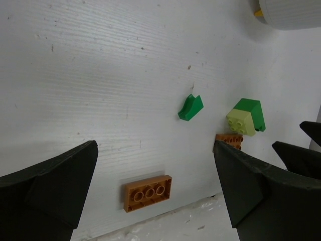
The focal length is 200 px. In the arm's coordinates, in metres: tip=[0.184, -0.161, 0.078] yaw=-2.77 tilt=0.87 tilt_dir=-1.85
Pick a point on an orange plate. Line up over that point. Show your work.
Orange plate: pixel (148, 191)
Spot straight below the gripper: (115, 125)
Gap right in the image: about 0.037 m
Gap up in the image: about -0.090 m
Image right, in the arm's axes = (cos(yaw), sin(yaw)) = (cos(-2.77), sin(-2.77)) = (-0.932, -0.363)
Image up, in the arm's axes = (-sin(yaw), cos(yaw)) = (0.363, -0.932)
Move = gap right * image right + gap up * image up = 0.037 * (-0.932, -0.363) + (-0.090) * (0.363, -0.932) = (-0.067, 0.070) m
Target = tip + move = (0.184, -0.161) + (-0.067, 0.070) = (0.117, -0.091) m
Length of the move = sqrt((-0.067)^2 + 0.070^2) = 0.097 m
Lined up to begin with (within 0.02 m)? 0.097 >= 0.02, so no
